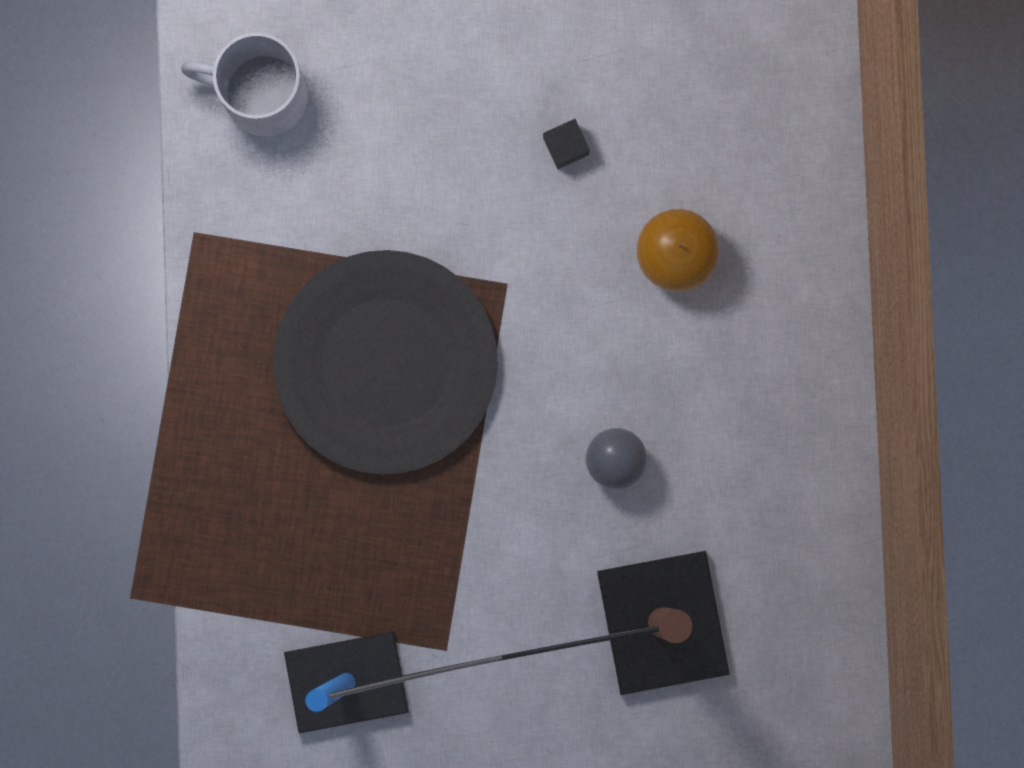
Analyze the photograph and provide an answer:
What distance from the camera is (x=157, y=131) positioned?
3.70 meters

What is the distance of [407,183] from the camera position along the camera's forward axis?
9.053 ft

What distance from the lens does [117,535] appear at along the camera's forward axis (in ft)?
12.02

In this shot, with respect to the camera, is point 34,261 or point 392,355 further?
point 34,261

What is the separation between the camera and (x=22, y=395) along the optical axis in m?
3.68

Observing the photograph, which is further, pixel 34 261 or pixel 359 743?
pixel 34 261

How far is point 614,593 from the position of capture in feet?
8.91

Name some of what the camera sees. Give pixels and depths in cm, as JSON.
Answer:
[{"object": "mug", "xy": [256, 83], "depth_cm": 276.2}, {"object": "block", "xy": [566, 143], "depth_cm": 272.8}]

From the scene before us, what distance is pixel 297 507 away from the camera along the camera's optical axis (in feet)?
8.98

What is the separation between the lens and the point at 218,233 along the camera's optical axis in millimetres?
2756

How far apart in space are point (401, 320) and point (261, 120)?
0.24 metres

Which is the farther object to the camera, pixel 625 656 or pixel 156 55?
pixel 156 55

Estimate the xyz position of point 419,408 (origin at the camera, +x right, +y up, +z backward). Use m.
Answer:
(-0.089, -0.024, -2.740)

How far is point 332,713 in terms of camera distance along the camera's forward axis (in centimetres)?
270.9

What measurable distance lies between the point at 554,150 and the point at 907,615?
55.8 centimetres

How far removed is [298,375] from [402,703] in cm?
32.9

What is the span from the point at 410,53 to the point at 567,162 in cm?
18.8

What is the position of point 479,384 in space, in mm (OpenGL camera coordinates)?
(-31, 0, -2732)
